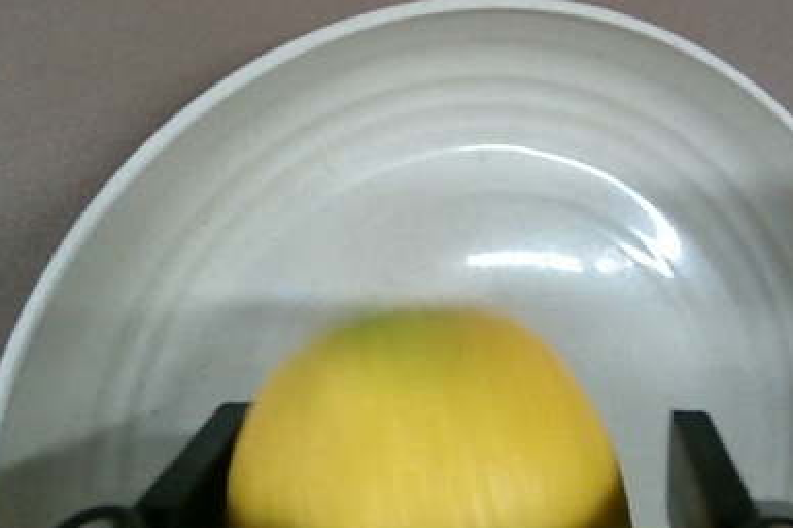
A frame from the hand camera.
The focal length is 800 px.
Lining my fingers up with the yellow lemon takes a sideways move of 0.003 metres left.
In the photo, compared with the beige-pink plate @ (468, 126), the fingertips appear lower.
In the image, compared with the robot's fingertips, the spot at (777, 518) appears lower.
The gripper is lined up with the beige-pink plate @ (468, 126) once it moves 0.000 metres right and 0.067 metres up.
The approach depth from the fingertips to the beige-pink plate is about 0.017 metres.
